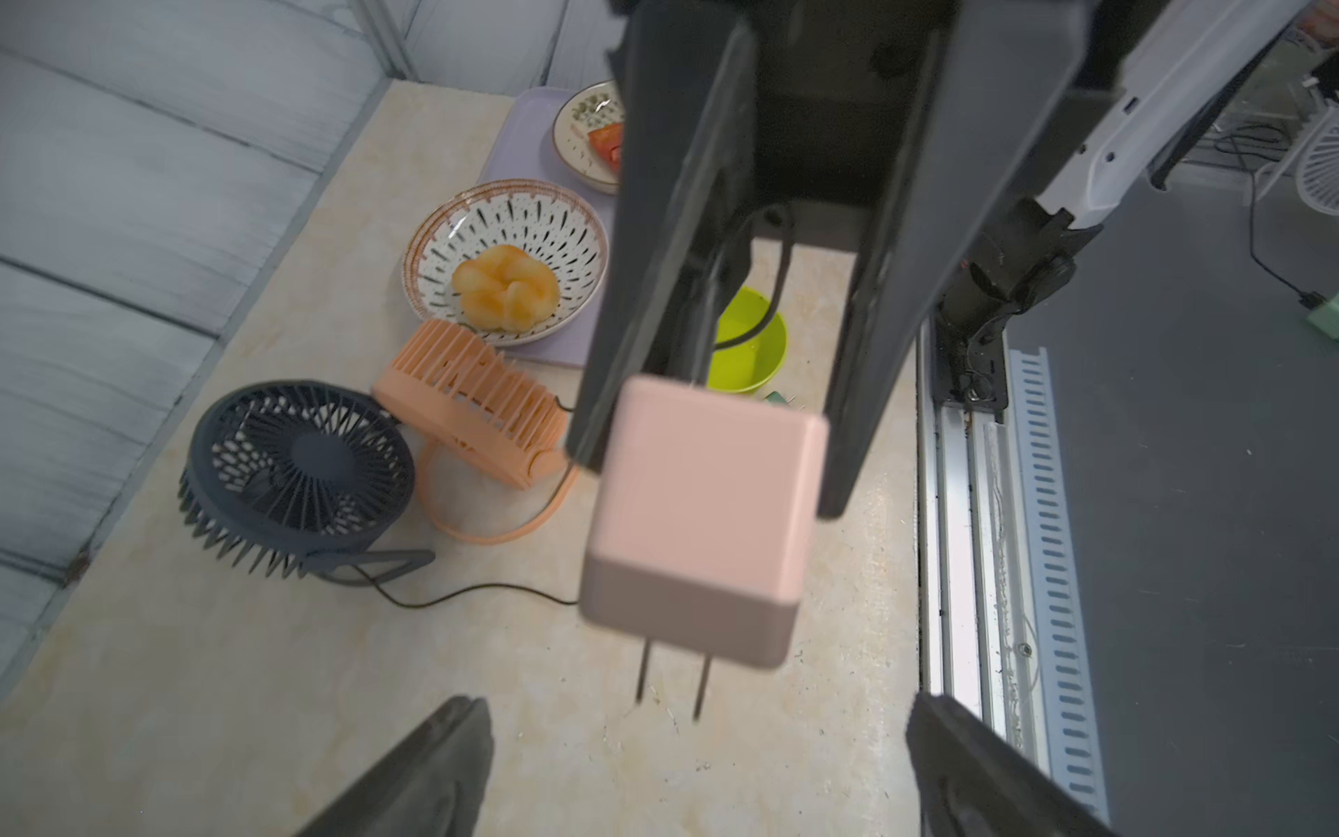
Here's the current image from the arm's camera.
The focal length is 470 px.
Any idea how far the pink plug at (706,506) is from the peach fan at (471,397)?
[A] 0.28m [B] 0.18m
[A]
Width of the peach fan at (471,397) please.
[A] 0.34m [B] 0.17m
[B]
Give me the depth of the dark desk fan at (296,471).
[A] 0.32m [B] 0.54m [C] 0.11m [D] 0.19m
[A]
